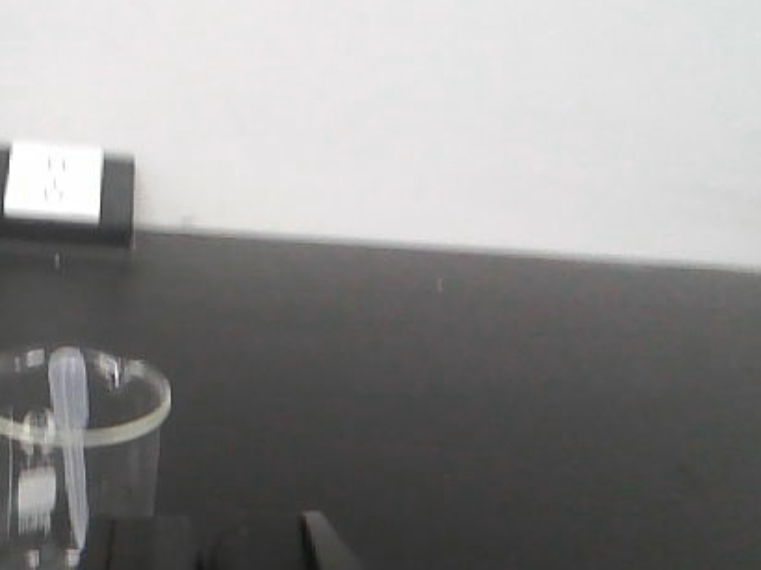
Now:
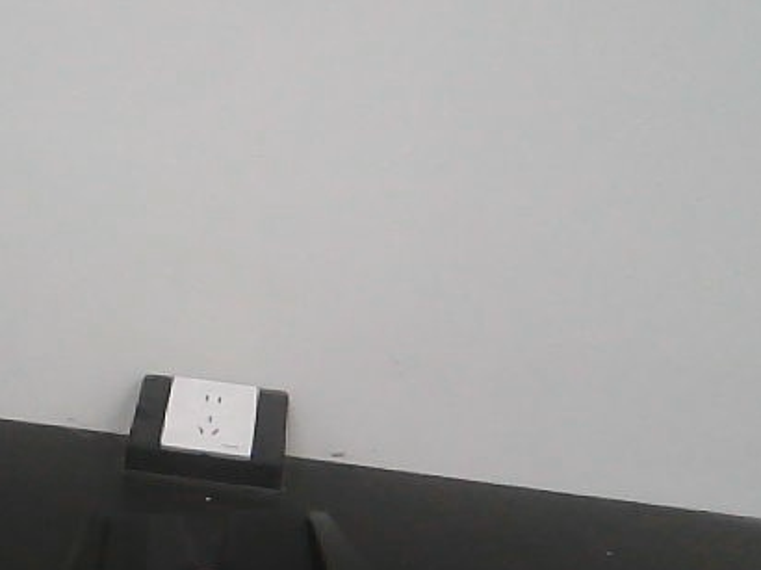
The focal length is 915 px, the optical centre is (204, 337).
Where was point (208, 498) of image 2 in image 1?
[58, 258]
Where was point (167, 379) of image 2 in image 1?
[6, 148]
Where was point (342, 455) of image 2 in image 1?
[191, 217]
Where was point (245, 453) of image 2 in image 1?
[94, 216]
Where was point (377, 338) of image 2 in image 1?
[219, 94]
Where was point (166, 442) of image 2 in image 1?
[10, 210]
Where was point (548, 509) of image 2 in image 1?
[386, 253]
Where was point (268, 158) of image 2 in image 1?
out of view
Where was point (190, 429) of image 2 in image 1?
[34, 195]
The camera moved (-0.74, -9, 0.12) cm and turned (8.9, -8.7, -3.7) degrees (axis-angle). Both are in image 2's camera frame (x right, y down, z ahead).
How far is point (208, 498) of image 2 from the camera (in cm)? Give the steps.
Match in image 1: (58, 258)
Lens distortion: small
Without the rotation = (58, 258) rotated by (-8.9, 8.7, 3.7) degrees = (199, 396)
Shift in y = 396 - 498 = -102 px
Pixels from centre = 396 - 337 = 59 px
Depth = (focal length · move down - pixels from centre · move ahead) / shift = (915 · (-9) - 59 · 0.12) / (-102) = (-8235 - 7.08) / (-102) = -8242.08 / (-102) = 80.8 cm
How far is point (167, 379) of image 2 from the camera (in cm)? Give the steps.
Match in image 1: (6, 148)
Lens distortion: small
Without the rotation = (6, 148) rotated by (-8.9, 8.7, 3.7) degrees = (158, 288)
Shift in y = 288 - 379 = -91 px
Pixels from centre = 288 - 337 = -49 px
Depth = (focal length · move down - pixels from centre · move ahead) / shift = (915 · (-9) - (-49) · 0.12) / (-91) = (-8235 - (-5.88)) / (-91) = -8229.12 / (-91) = 90.4 cm
